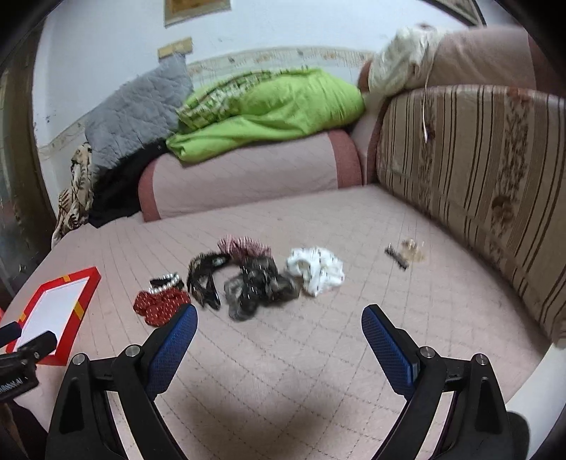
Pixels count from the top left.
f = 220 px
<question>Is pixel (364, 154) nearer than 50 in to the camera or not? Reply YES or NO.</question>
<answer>YES</answer>
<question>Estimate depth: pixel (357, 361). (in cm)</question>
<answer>19.7 cm</answer>
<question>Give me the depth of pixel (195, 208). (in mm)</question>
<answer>684 mm</answer>
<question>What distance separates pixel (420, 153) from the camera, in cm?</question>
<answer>45.0 cm</answer>
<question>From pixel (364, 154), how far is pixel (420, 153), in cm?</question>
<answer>26.3 cm</answer>
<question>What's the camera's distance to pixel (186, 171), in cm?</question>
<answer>65.5 cm</answer>
